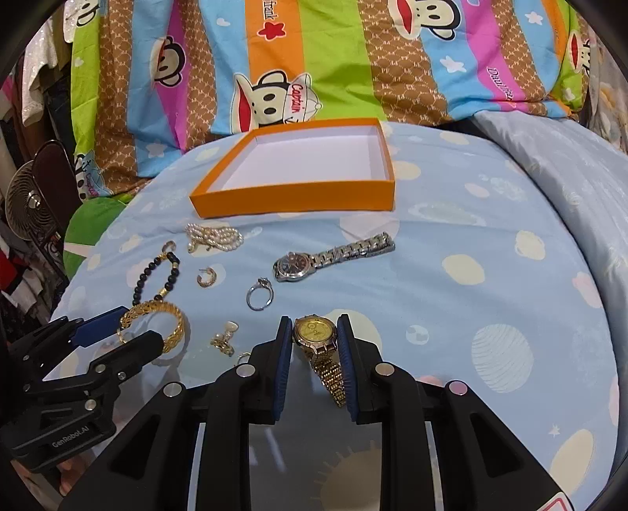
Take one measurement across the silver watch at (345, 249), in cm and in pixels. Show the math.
True span ≈ 9.0 cm
Edge pixels: (274, 272), (389, 236)
Span in pixels = sqrt((389 - 274)^2 + (272 - 236)^2) = 121 px
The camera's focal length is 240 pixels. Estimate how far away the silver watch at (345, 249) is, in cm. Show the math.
Distance = focal length * true span / span in pixels = 240 * 9.0 / 121 = 17.9 cm
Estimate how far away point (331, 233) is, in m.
0.20
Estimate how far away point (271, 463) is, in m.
0.10
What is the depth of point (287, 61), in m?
0.42
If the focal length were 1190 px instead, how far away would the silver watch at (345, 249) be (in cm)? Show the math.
Distance = focal length * true span / span in pixels = 1190 * 9.0 / 121 = 88.5 cm
